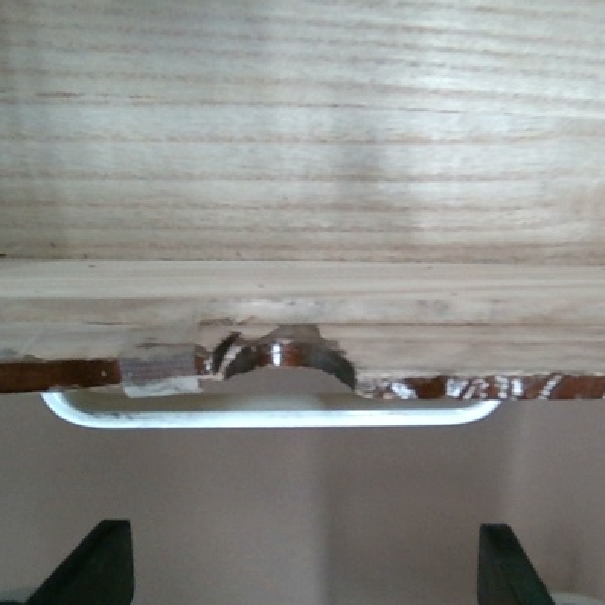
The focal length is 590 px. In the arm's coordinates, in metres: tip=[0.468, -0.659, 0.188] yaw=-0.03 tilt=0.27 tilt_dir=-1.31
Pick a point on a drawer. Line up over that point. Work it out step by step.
Drawer: pixel (467, 179)
Spot straight below the gripper: (299, 415)
Offset right in the image ~ 0.065 m
Offset up in the image ~ 0.093 m
Image right, in the arm's axes = (cos(yaw), sin(yaw)) = (cos(-0.03), sin(-0.03)) = (1.000, -0.030)
Image up, in the arm's axes = (-sin(yaw), cos(yaw)) = (0.030, 1.000)
Move = offset right * image right + offset up * image up = 0.065 * (1.000, -0.030) + 0.093 * (0.030, 1.000) = (0.068, 0.091) m
Target = tip + move = (0.468, -0.659) + (0.068, 0.091) = (0.536, -0.568) m
Length of the move = sqrt(0.068**2 + 0.091**2) = 0.114 m
Already lined up (within 0.02 m)? 0.114 >= 0.02, so no
